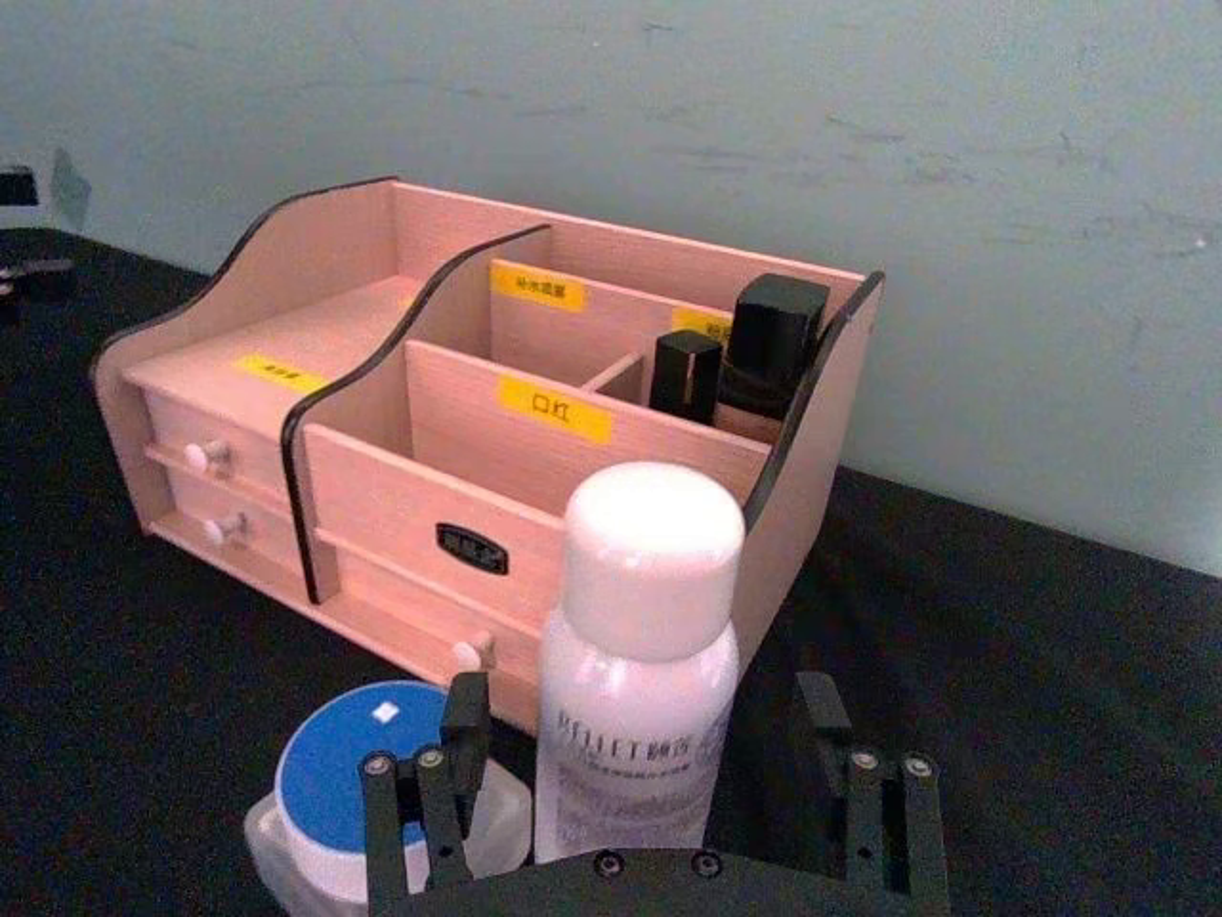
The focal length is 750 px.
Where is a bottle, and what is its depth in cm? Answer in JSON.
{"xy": [638, 658], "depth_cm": 14.5}
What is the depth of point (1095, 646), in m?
0.33
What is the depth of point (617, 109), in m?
0.44
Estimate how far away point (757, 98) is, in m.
0.40
